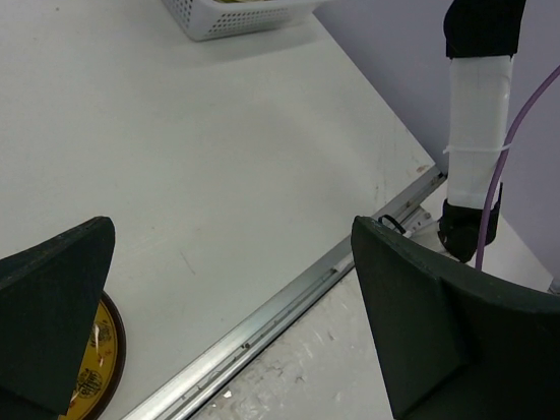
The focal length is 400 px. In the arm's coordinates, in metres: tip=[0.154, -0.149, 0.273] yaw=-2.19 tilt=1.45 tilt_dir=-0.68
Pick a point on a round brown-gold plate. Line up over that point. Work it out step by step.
Round brown-gold plate: at (103, 364)
Spot straight below the gripper: (107, 343)
Offset right in the picture ≈ -0.001 m
Offset up in the picture ≈ -0.018 m
Picture right, in the arm's axes = (cos(yaw), sin(yaw)) = (cos(-2.19), sin(-2.19)) = (-0.580, -0.814)
Picture up, in the arm's axes = (-sin(yaw), cos(yaw)) = (0.814, -0.580)
Move = offset right · picture right + offset up · picture up = -0.001 · (-0.580, -0.814) + (-0.018) · (0.814, -0.580) = (-0.014, 0.011) m
New position = tip + move = (0.154, -0.149) + (-0.014, 0.011) = (0.140, -0.138) m
Distance to move = √((-0.014)² + 0.011²) = 0.018 m
Lined up already (within 0.02 m)? 0.018 < 0.02, so yes
